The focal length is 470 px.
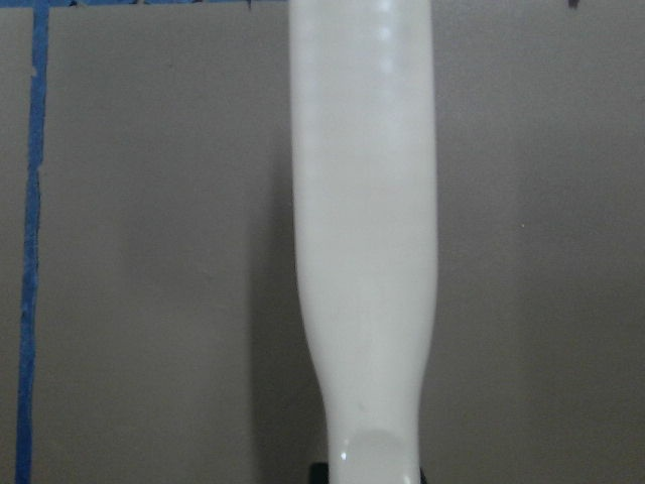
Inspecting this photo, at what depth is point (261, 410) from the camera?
27.1 centimetres

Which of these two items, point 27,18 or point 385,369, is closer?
point 385,369

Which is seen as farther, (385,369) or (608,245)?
(608,245)

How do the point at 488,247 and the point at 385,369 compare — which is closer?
the point at 385,369

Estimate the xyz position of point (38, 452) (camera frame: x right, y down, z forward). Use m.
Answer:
(-0.170, 0.127, 0.277)

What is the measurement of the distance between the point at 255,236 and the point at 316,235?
0.504 ft

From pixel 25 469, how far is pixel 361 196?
0.285 m

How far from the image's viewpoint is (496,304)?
0.869 feet

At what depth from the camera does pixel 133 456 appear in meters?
0.274

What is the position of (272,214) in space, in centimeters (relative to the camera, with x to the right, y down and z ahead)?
(-3.0, -1.5, 27.4)

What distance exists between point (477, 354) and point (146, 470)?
0.204 metres

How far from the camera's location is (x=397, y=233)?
12.2cm

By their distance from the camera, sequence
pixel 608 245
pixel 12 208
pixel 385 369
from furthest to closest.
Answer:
pixel 12 208 → pixel 608 245 → pixel 385 369

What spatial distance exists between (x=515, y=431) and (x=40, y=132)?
13.00 inches

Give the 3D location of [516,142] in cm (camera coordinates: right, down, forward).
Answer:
(11.0, -5.6, 26.7)

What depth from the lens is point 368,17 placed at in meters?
0.124

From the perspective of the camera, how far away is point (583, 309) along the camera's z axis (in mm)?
262

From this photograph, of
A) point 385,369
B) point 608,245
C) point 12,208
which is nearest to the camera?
point 385,369

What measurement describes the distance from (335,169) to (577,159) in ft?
0.662

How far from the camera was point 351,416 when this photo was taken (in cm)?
12.2

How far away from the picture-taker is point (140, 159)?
280 mm

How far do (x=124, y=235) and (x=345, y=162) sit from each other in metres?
0.201

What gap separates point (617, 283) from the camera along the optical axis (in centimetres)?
26.1
